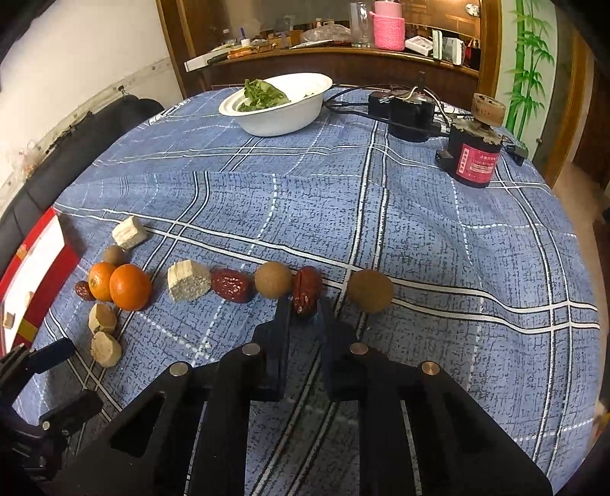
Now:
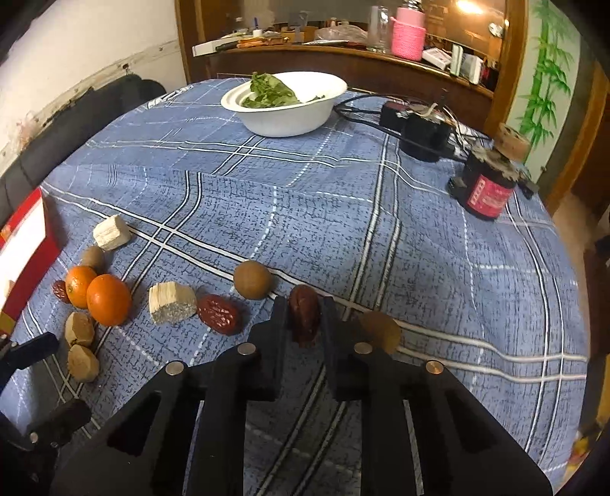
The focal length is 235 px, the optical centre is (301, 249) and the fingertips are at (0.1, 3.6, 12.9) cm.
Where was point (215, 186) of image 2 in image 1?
[221, 181]
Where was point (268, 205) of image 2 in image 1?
[269, 191]
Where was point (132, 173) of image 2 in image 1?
[143, 182]
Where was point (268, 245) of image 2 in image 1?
[272, 225]
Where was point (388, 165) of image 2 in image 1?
[377, 147]
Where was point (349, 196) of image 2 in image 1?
[340, 174]
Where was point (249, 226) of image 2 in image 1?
[254, 212]
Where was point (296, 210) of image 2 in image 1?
[294, 192]
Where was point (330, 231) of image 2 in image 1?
[326, 207]
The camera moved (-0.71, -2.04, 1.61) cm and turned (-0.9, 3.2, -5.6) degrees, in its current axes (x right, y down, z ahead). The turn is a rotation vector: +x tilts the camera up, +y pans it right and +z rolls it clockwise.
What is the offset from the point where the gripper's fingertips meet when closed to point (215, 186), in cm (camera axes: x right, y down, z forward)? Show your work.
Same point in image 1: (221, 181)
Lens distortion: small
With the camera's turn undone = (221, 181) rotated by (0.9, -3.2, 5.6) degrees = (213, 167)
Shift in y = 167 − 186 = -19 px
Pixels from centre = 167 − 249 = -82 px
Depth = (focal length × move down − pixels from centre × move ahead) ÷ shift = (235 × (-2.04) − (-82) × 1.61) ÷ (-19) = (-479.4 − (-132.02)) ÷ (-19) = -347.38 ÷ (-19) = 18.3 cm
Right of the camera ≈ -7.2 cm
Down from the camera ≈ -5.3 cm
Offset = (right, down, depth) − fingertips = (-7.2, -5.3, 18.3) − (0.1, 3.6, 12.9) = (-7.3, -8.9, 5.4) cm
Between the fingers? no
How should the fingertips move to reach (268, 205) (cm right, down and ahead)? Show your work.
Same point in image 1: (269, 191)
Lens distortion: small
With the camera's turn undone = (269, 191) rotated by (0.9, -3.2, 5.6) degrees = (261, 183)
Shift in y = 183 − 205 = -22 px
Pixels from centre = 183 − 249 = -66 px
Depth = (focal length × move down − pixels from centre × move ahead) ÷ shift = (235 × (-2.04) − (-66) × 1.61) ÷ (-22) = (-479.4 − (-106.26)) ÷ (-22) = -373.14 ÷ (-22) = 17.0 cm
Right of the camera = (x − centre x) × depth ÷ focal length = (268 − 301) × 17.0 ÷ 235 = -2.4 cm
Down from the camera = (y − centre y) × depth ÷ focal length = (205 − 249) × 17.0 ÷ 235 = -3.2 cm
Offset = (right, down, depth) − fingertips = (-2.4, -3.2, 17.0) − (0.1, 3.6, 12.9) = (-2.5, -6.8, 4.1) cm
Between the fingers? no
